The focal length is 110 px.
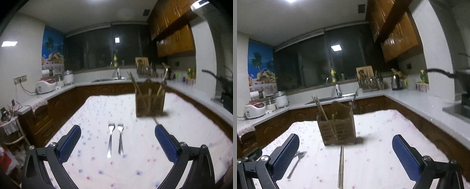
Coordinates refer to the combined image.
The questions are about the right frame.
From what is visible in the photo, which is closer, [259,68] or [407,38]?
[407,38]

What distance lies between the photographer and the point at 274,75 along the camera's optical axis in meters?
2.090

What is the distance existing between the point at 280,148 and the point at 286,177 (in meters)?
0.317

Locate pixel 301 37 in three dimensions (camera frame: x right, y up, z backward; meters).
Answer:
(-1.117, 1.298, -2.057)

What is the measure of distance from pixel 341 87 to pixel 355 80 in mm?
277

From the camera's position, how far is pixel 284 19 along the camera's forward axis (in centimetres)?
127.9

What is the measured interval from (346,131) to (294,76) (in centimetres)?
222.1

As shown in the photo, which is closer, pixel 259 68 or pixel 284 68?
pixel 259 68

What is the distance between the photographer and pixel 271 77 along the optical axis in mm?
1954

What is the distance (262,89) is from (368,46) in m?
2.278

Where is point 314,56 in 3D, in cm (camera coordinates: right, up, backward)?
(-80.6, 82.2, -215.3)

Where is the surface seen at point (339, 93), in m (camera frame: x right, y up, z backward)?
(-0.239, 0.013, -1.901)

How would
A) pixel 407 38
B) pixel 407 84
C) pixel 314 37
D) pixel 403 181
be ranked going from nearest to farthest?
pixel 403 181 → pixel 407 38 → pixel 407 84 → pixel 314 37

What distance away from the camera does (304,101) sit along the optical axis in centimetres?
205.2

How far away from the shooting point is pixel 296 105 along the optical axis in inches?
66.56

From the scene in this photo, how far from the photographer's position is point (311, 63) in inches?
85.23

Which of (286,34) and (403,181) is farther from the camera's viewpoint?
(286,34)

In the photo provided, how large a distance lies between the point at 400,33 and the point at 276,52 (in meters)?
2.622

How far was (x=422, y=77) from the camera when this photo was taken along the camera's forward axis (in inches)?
45.21

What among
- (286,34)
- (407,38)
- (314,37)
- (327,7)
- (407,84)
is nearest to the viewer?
(407,38)

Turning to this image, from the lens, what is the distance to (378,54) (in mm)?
2087

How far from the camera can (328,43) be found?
210.4 cm

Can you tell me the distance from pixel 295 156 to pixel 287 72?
231.7 cm
